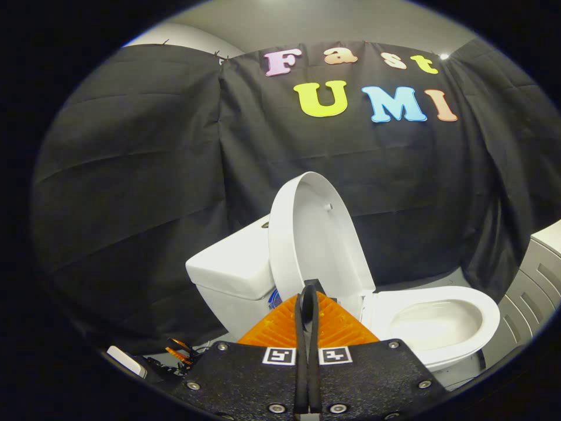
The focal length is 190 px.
* **the tank at 230,266 depth value:** 20.3 cm
* **the surface at 248,310/the surface at 342,171 closer to camera:** the surface at 248,310
* **measured depth of the surface at 460,200:** 72.4 cm
* **the surface at 370,264 range from camera:** 93.5 cm
* **more remote of the surface at 215,224 and the surface at 257,273:** the surface at 215,224
* **Distance (the tank at 230,266, the surface at 342,171):** 79.5 cm
* **camera range to the surface at 419,169:** 76.1 cm
